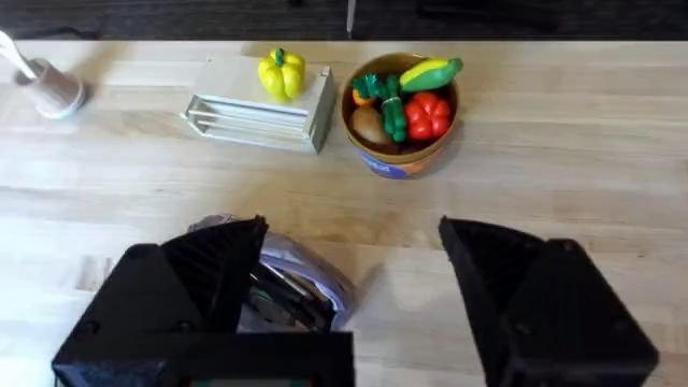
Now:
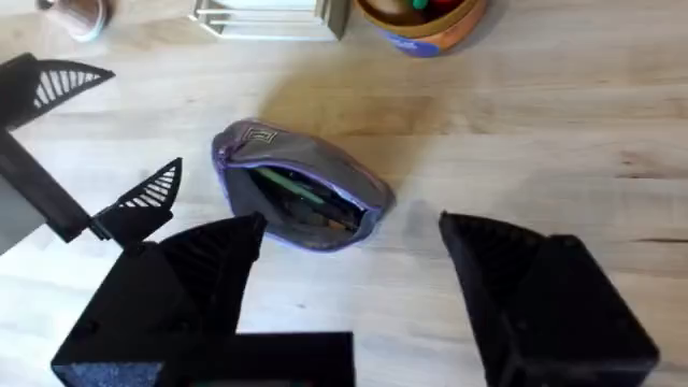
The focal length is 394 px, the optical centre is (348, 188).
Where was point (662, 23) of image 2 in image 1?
[574, 176]
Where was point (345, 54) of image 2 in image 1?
[321, 166]
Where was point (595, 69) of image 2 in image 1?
[528, 205]
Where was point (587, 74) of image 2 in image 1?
[522, 209]
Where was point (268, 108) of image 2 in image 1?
[241, 205]
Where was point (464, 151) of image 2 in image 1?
[424, 263]
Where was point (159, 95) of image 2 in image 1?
[126, 180]
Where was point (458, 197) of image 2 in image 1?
[418, 306]
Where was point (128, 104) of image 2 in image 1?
[88, 186]
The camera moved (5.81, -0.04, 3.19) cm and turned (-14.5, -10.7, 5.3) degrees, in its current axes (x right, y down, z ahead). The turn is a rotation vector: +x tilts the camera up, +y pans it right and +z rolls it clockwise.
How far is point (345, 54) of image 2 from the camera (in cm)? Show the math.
In image 1: (321, 166)
Lens distortion: small
Corrected for the turn = (321, 166) rotated by (14.5, 10.7, -5.3) degrees = (389, 61)
Shift in x = 389 - 345 = 44 px
Pixels from centre = 389 - 348 = 41 px
Depth = (focal length * move right - pixels from centre * move ahead) / shift = (394 * 5.81 - 41 * 3.19) / 44 = (2289.14 - 130.79) / 44 = 2158.35 / 44 = 49.1 cm
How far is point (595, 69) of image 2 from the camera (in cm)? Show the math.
In image 1: (528, 205)
Lens distortion: small
Corrected for the turn = (528, 205) rotated by (14.5, 10.7, -5.3) degrees = (630, 77)
Shift in x = 630 - 595 = 35 px
Pixels from centre = 630 - 348 = 282 px
Depth = (focal length * move right - pixels from centre * move ahead) / shift = (394 * 5.81 - 282 * 3.19) / 35 = (2289.14 - 899.58) / 35 = 1389.56 / 35 = 39.7 cm
